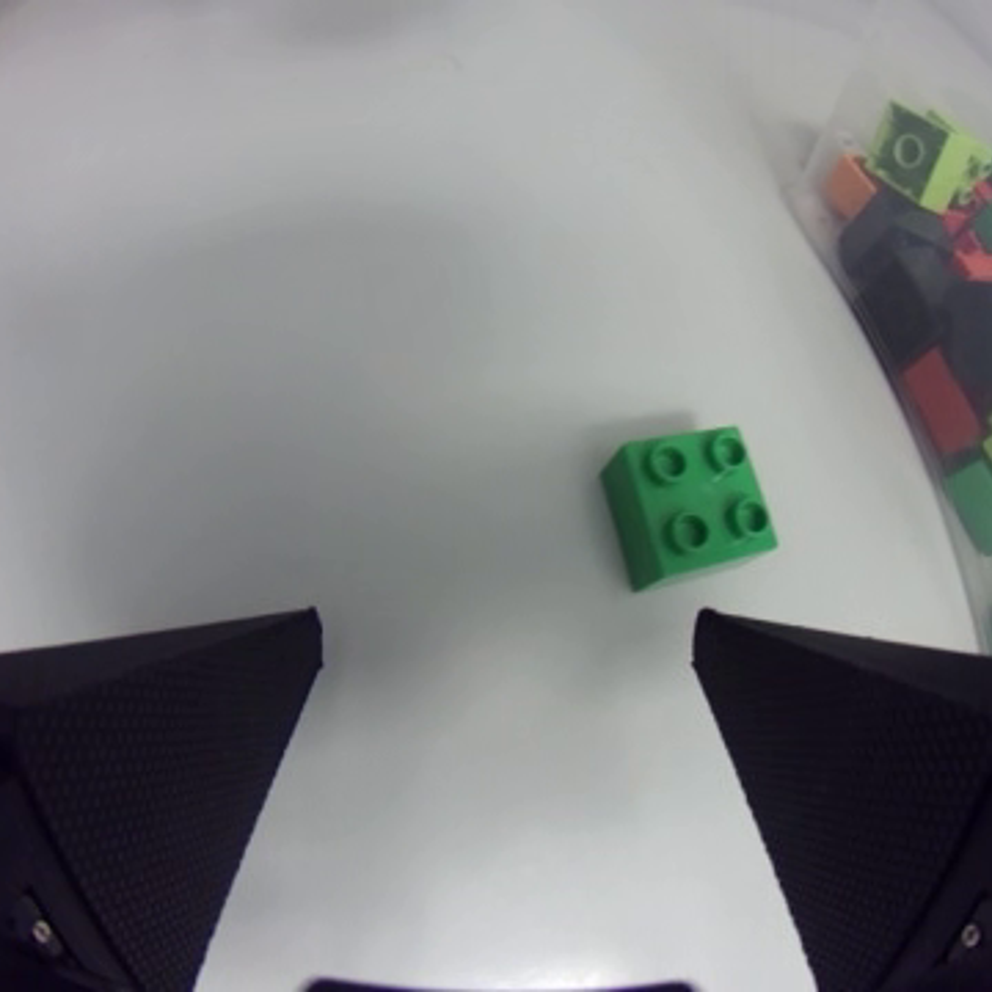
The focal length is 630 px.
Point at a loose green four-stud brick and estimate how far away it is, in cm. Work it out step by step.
Position in the image: (693, 508)
Endpoints: (664, 436), (706, 570)
Apparent span = √((706 - 664)² + (570 - 436)²) = 140 px
Physical span ≈ 3.1 cm
Distance from the camera = focal length × physical span / apparent span = 630 × 3.1 / 140 = 13.9 cm
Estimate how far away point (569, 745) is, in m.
0.131
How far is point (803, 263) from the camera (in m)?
0.200
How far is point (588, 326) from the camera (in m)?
0.172
